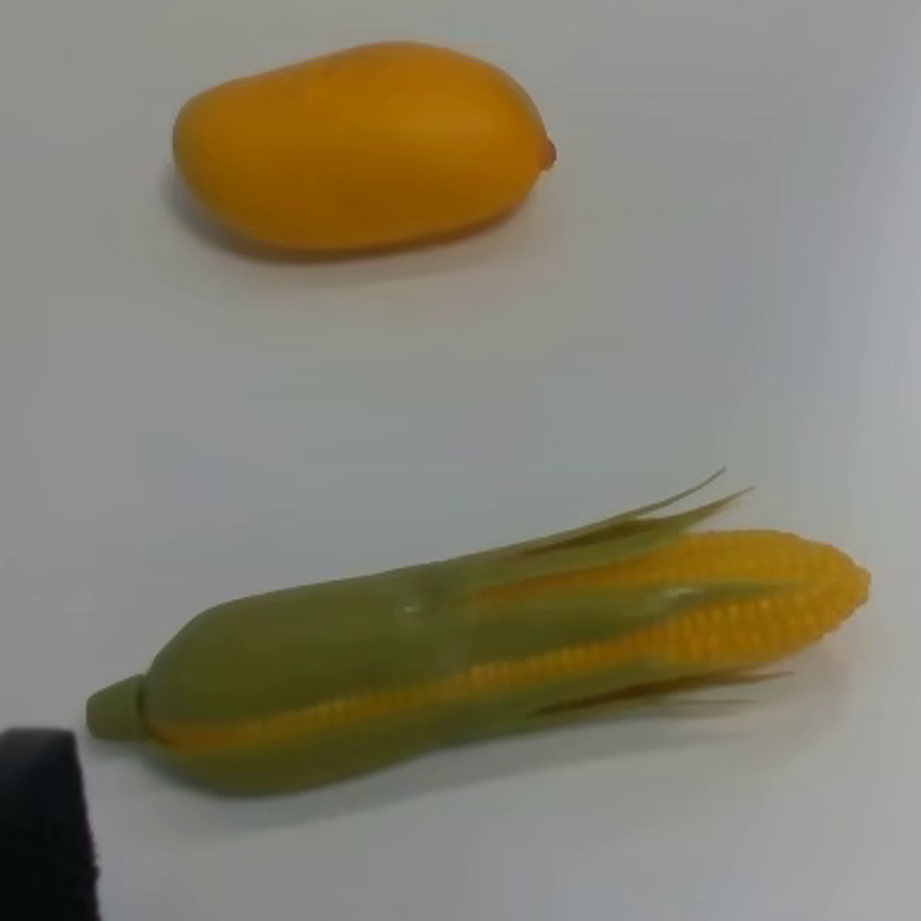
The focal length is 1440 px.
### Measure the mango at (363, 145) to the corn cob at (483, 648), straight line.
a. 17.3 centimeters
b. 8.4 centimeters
a. 17.3 centimeters

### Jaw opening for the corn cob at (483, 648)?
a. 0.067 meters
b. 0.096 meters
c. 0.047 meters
c. 0.047 meters

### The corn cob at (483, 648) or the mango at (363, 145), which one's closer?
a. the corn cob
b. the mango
a. the corn cob

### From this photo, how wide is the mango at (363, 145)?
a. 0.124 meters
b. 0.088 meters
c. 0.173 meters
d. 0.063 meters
d. 0.063 meters

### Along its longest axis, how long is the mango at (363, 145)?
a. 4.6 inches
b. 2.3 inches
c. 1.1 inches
a. 4.6 inches

